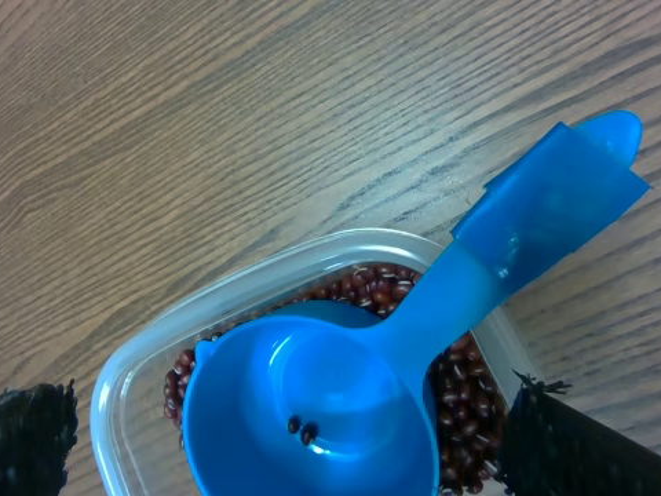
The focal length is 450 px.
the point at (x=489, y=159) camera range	19.6 cm
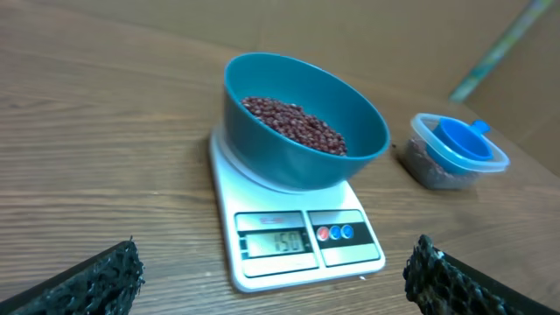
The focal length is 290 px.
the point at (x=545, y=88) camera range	75.6 cm
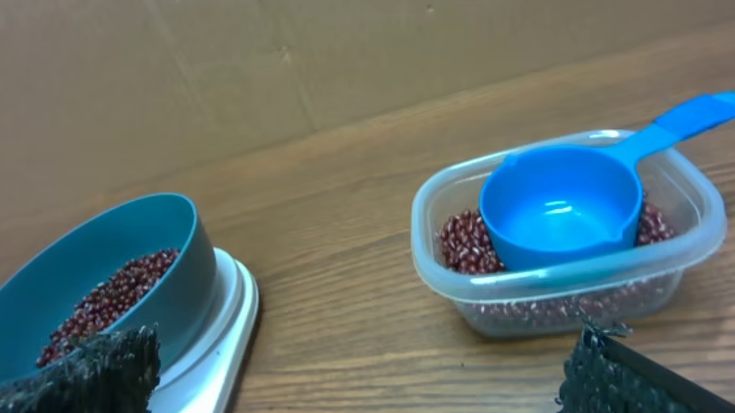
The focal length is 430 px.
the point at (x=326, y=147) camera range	56.0 cm
